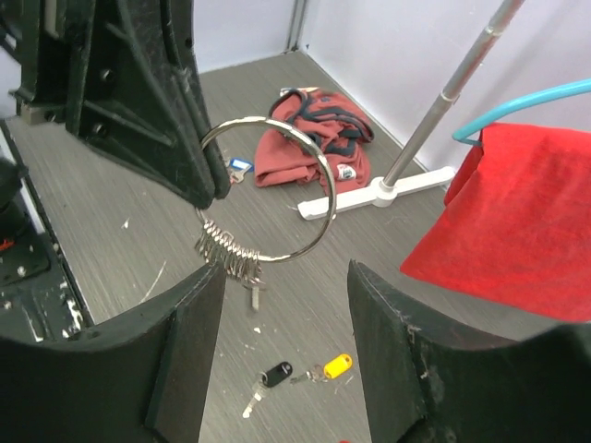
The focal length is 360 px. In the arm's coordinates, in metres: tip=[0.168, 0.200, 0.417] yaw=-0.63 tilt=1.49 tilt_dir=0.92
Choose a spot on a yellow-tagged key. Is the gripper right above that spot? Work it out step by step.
Yellow-tagged key: at (337, 366)
Where the gripper would land: (231, 415)
Error right in the image ≈ 0.149 m
Error up in the image ≈ 0.067 m
Image right, in the arm's axes = (cos(yaw), sin(yaw)) = (cos(-0.63), sin(-0.63)) = (0.808, -0.589)
Image up, in the arm's axes = (-sin(yaw), cos(yaw)) = (0.589, 0.808)
Move = error right × image right + error up × image up = 0.149 × (0.808, -0.589) + 0.067 × (0.589, 0.808) = (0.160, -0.034) m
New position = tip + move = (0.168, 0.200) + (0.160, -0.034) = (0.328, 0.166) m
Length of the move = √(0.160² + (-0.034)²) = 0.164 m
Lined up (within 0.02 m)? 0.164 ≥ 0.02, so no
